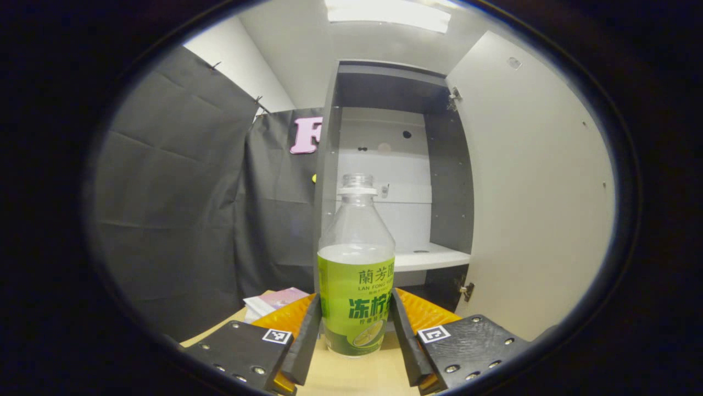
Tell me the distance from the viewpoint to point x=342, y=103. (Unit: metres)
Point x=342, y=103 sits about 0.626 metres away.
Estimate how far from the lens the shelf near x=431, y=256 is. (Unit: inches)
Maybe 15.5 inches.
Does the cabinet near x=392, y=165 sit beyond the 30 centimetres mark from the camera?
yes
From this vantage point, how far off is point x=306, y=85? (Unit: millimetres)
Depth: 2110 millimetres.
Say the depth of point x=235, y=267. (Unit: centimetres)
Close to 83.2 centimetres.
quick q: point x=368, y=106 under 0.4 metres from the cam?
no
